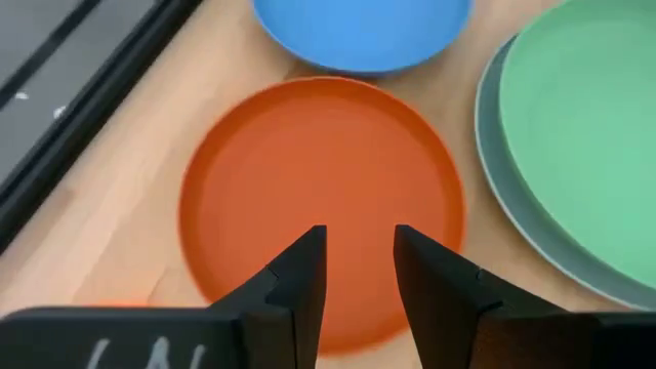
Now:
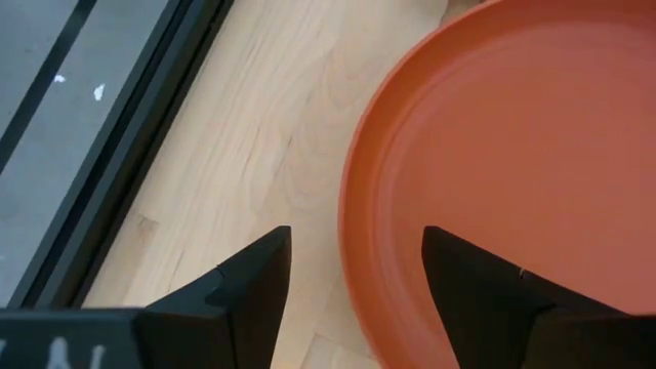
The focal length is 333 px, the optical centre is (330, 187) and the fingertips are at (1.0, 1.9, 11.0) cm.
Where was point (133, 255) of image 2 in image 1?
[57, 212]
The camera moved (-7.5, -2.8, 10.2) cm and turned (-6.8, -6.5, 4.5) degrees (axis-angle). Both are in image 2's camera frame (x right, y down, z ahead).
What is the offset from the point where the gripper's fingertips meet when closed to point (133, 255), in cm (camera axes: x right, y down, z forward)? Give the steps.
Match in image 1: (57, 212)
Lens distortion: small
With the camera's turn undone = (57, 212) rotated by (6.8, 6.5, -4.5) degrees = (117, 190)
Shift in y = 190 - 255 = -65 px
Pixels from centre = 190 - 187 = 3 px
Depth = (focal length · move down - pixels from centre · move ahead) / shift = (333 · (-2.8) - 3 · 10.2) / (-65) = (-932.4 - 30.6) / (-65) = -963 / (-65) = 14.8 cm
Right of the camera = (x - centre x) · depth / focal length = (133 - 330) · 14.8 / 333 = -8.8 cm
Down from the camera = (y - centre y) · depth / focal length = (255 - 187) · 14.8 / 333 = 3.0 cm
From the fingertips = (right, down, depth) - fingertips = (-8.8, 3.0, 14.8) - (1.0, 1.9, 11.0) = (-9.8, 1.1, 3.8) cm
Would the fingertips close on that exact spot? no
